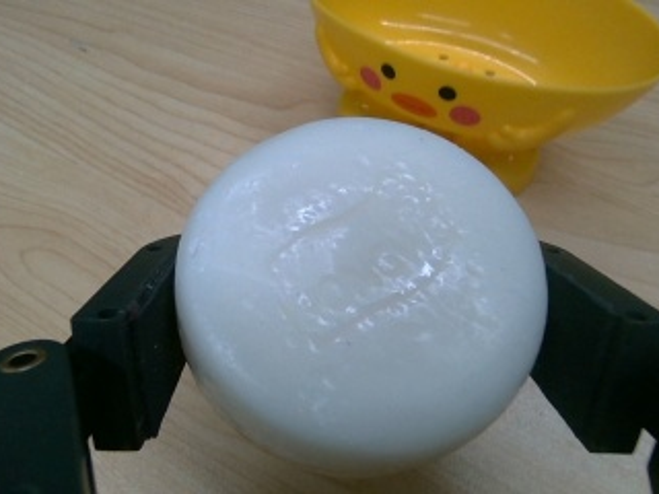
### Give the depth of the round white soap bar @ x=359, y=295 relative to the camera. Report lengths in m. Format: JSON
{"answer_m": 0.071}

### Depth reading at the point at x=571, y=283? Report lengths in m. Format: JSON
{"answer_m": 0.079}

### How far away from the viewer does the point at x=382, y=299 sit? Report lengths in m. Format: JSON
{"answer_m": 0.071}

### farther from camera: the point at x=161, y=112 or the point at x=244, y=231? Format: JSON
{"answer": "point at x=161, y=112"}

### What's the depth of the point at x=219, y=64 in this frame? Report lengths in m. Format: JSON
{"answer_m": 0.231}

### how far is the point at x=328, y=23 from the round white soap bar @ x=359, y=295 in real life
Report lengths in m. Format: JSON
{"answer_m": 0.116}

